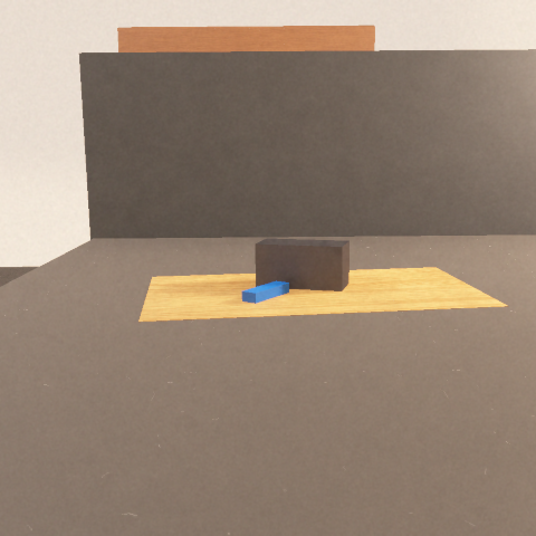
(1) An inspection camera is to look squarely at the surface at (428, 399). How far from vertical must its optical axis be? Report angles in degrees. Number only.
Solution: 0
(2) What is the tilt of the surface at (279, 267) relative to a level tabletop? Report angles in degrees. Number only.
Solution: 90
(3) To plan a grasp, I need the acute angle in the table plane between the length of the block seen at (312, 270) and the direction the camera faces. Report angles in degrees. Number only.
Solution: 73
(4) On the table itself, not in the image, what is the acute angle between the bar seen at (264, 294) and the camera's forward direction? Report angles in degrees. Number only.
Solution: 36
